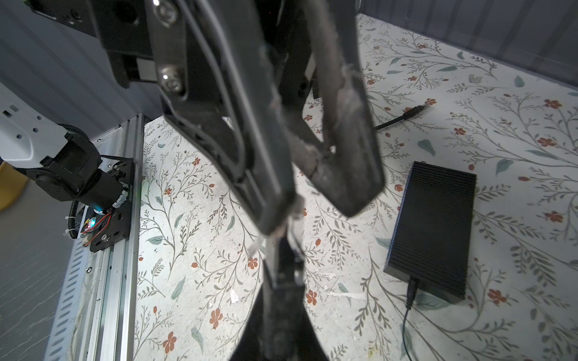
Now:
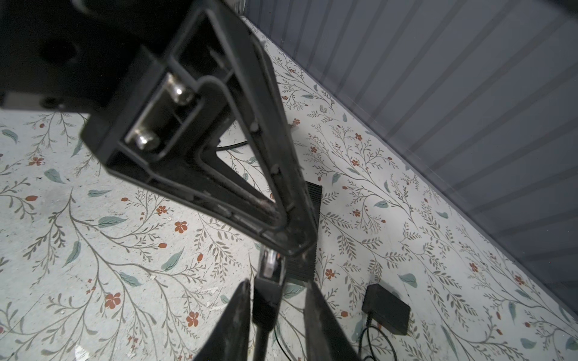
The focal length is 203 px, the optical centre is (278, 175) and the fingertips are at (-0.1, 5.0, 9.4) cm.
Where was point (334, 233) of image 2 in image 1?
[505, 242]
